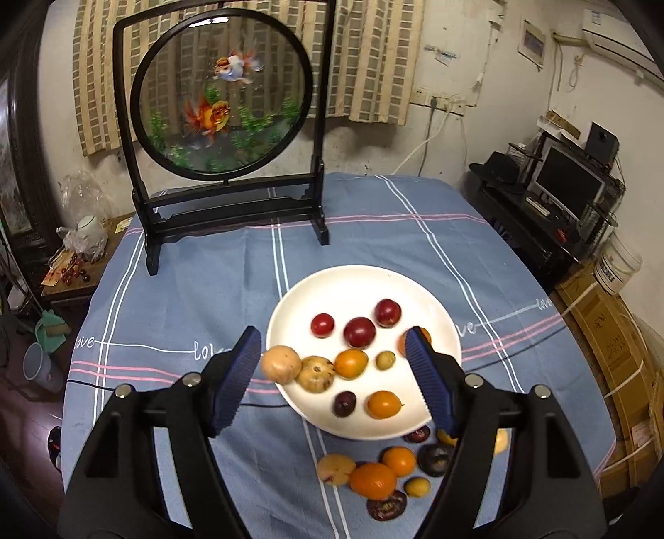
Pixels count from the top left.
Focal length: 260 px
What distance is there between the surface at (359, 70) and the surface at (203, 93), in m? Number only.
0.676

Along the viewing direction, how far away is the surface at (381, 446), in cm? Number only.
23.6

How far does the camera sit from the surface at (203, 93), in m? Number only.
0.289

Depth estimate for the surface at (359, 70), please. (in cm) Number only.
72.1

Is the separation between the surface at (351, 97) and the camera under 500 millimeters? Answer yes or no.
no

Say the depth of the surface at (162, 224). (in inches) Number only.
16.4

